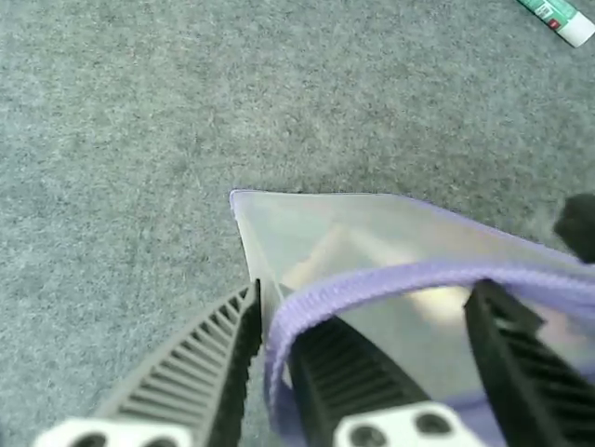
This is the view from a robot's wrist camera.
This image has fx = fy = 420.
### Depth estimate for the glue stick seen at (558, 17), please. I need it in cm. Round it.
Roughly 29cm from the viewpoint.

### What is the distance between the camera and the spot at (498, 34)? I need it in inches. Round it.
Looks like 11in.

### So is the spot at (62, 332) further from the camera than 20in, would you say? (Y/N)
N.

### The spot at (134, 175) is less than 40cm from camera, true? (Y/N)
Y.

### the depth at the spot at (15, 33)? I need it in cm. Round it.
It's about 25cm away.

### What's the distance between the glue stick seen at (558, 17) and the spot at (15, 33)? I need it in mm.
My estimate is 348mm.

